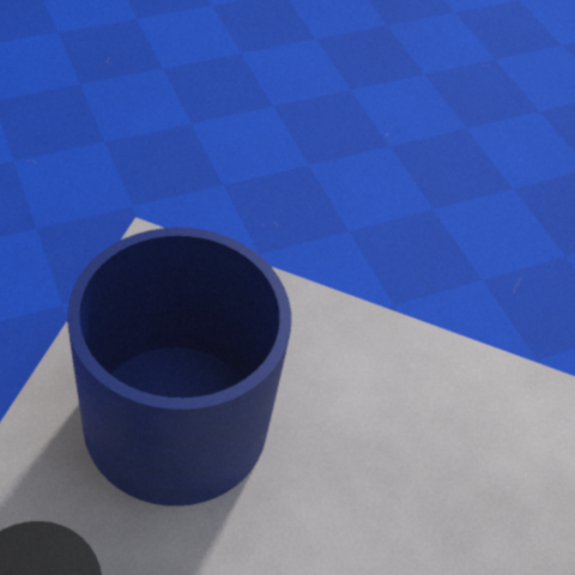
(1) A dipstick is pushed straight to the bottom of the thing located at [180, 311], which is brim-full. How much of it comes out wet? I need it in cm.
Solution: 6.2
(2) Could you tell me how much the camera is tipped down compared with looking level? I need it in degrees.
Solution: 52
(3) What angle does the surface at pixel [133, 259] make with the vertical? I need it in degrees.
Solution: 0
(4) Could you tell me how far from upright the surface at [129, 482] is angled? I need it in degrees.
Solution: 1
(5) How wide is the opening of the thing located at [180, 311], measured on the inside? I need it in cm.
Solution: 5.9
